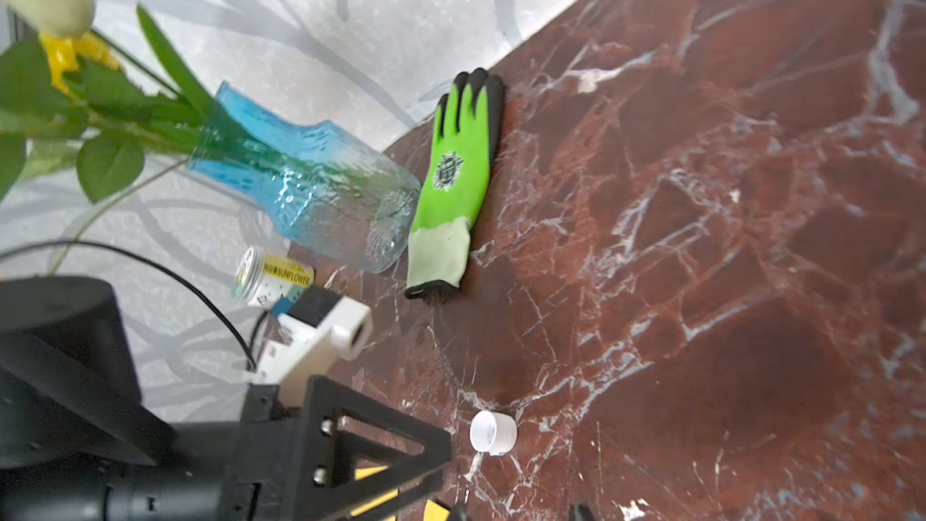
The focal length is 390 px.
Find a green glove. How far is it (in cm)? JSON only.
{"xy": [469, 109], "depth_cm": 39.9}
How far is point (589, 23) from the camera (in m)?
0.342
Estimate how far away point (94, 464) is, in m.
0.185
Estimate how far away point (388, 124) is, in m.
0.583
